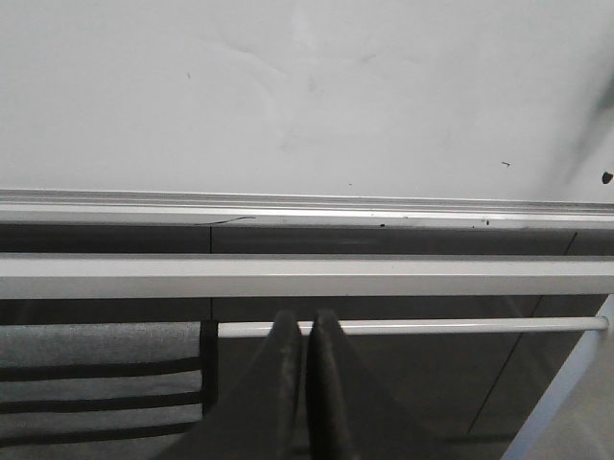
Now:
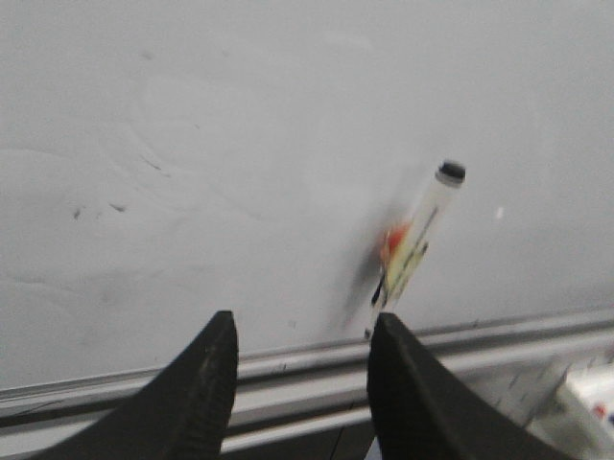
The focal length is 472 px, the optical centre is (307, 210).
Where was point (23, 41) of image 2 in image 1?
out of view
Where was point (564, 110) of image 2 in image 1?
out of view
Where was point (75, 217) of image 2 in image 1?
out of view
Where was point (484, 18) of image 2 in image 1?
out of view
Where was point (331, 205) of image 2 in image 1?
out of view
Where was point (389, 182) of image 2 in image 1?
out of view
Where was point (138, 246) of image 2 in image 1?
[350, 13]
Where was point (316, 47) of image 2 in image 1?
out of view
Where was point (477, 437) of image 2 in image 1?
on the gripper
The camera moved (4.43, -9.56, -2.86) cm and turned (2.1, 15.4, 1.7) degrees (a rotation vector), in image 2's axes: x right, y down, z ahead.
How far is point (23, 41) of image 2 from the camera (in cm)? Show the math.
Match in image 1: out of view, so can't triangulate
Depth ≈ 17.3 cm
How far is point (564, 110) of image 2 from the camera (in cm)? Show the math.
Match in image 1: out of view, so can't triangulate
Depth ≈ 28.9 cm
